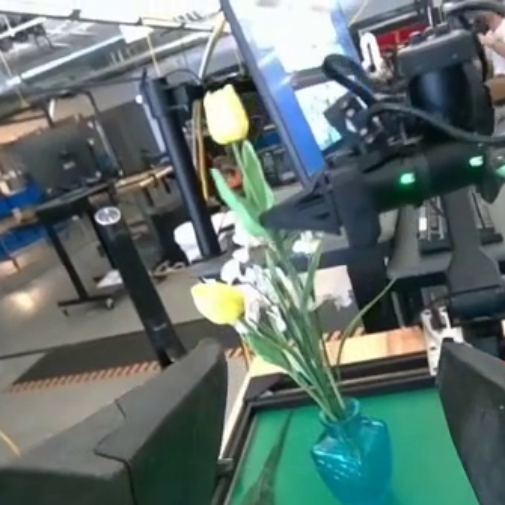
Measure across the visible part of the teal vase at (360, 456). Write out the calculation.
True size ≈ 8.4 cm
Edge pixels: (312, 456), (391, 456)
Size in pixels = 391 − 312 = 79 px
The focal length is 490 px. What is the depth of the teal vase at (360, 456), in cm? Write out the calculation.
Depth = focal length × true size / size in pixels = 490 × 8.4 / 79 = 52.1 cm
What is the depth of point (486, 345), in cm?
67.0
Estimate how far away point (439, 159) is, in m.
0.410
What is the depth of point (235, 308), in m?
0.409
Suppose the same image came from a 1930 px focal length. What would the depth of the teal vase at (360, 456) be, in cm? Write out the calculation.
Depth = focal length × true size / size in pixels = 1930 × 8.4 / 79 = 205.2 cm
